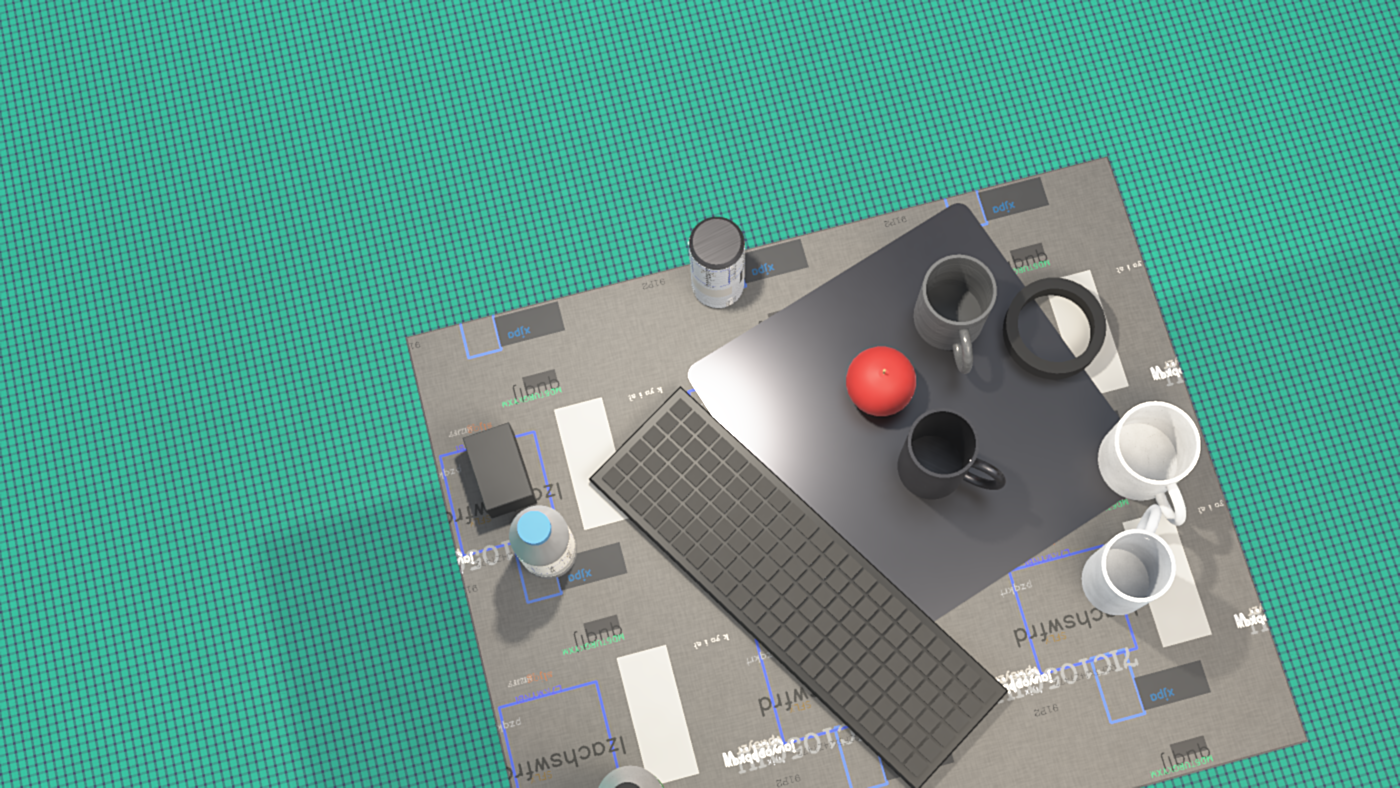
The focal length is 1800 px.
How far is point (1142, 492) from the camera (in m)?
1.73
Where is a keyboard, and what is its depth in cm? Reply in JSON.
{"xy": [799, 588], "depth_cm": 173.4}
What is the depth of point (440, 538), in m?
2.70
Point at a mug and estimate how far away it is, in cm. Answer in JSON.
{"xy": [1151, 455], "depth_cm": 177.2}
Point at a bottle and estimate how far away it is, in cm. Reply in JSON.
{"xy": [543, 542], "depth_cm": 163.7}
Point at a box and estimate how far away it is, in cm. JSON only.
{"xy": [499, 470], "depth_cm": 173.9}
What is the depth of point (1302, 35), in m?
2.88
